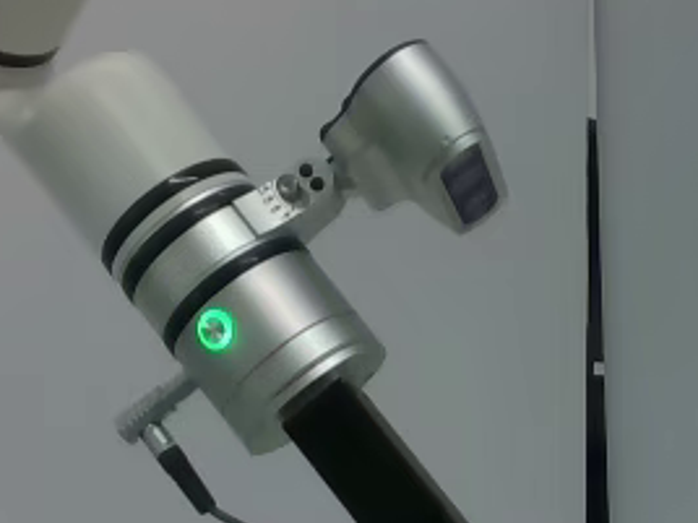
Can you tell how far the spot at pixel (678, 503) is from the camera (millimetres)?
925 millimetres.
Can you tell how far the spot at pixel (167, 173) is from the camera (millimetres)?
518 millimetres.
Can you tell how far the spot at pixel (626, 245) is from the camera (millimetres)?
975 millimetres.
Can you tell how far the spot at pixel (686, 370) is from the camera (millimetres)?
917 millimetres.
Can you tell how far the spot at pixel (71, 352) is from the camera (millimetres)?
864 millimetres.
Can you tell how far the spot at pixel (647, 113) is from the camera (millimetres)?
954 millimetres.
